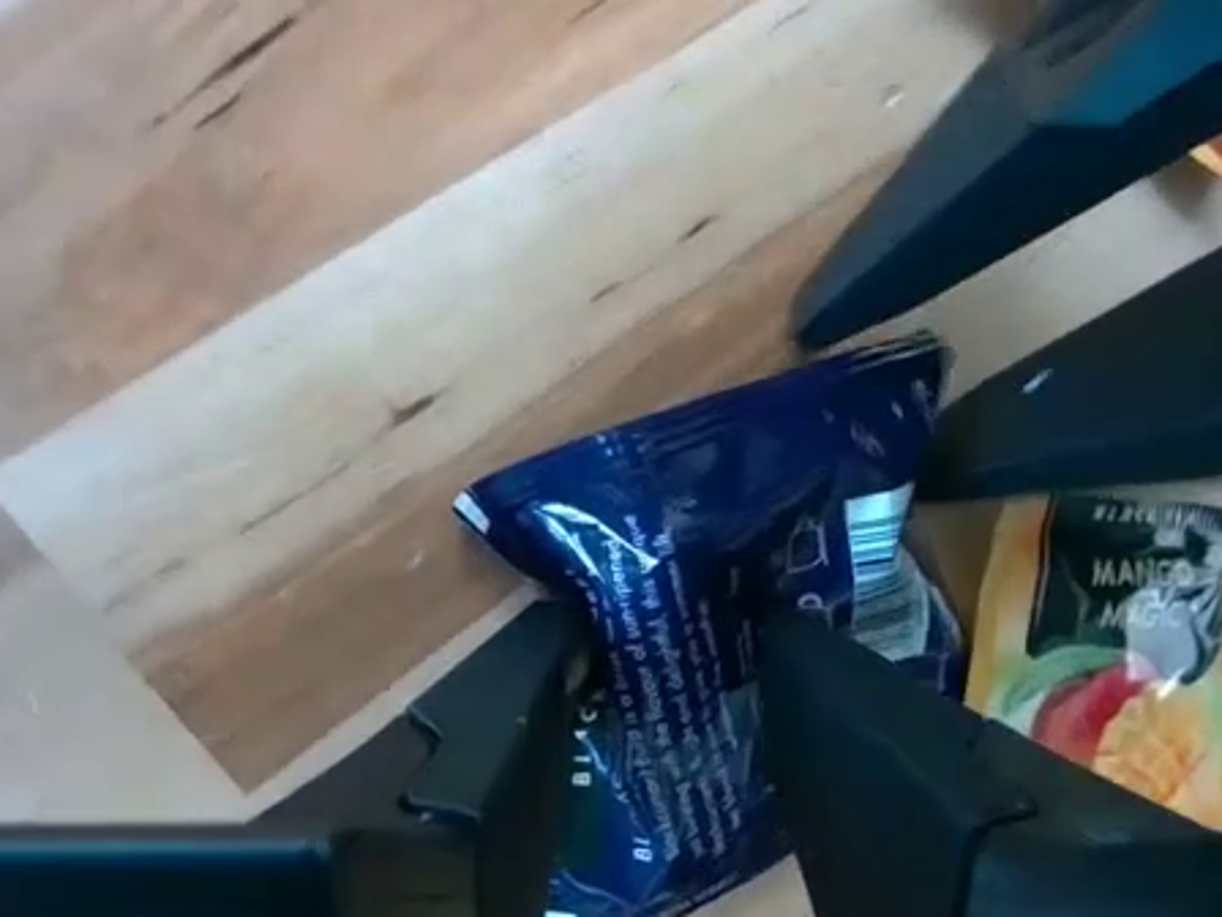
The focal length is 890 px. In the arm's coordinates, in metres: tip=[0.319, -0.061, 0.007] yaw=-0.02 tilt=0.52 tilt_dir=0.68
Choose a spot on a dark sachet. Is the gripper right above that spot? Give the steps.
Dark sachet: at (713, 514)
Going straight down, the gripper lands at: (676, 650)
Gap right in the image ≈ 0.001 m
Gap up in the image ≈ 0.017 m
Image right, in the arm's axes = (cos(yaw), sin(yaw)) = (cos(-0.02), sin(-0.02)) = (1.000, -0.020)
Image up, in the arm's axes = (-sin(yaw), cos(yaw)) = (0.020, 1.000)
Move = gap right · image right + gap up · image up = 0.001 · (1.000, -0.020) + 0.017 · (0.020, 1.000) = (0.001, 0.017) m
Target = tip + move = (0.319, -0.061) + (0.001, 0.017) = (0.320, -0.044) m
Distance to move = √(0.001² + 0.017²) = 0.017 m
Lined up (within 0.02 m)? 0.017 < 0.02, so yes
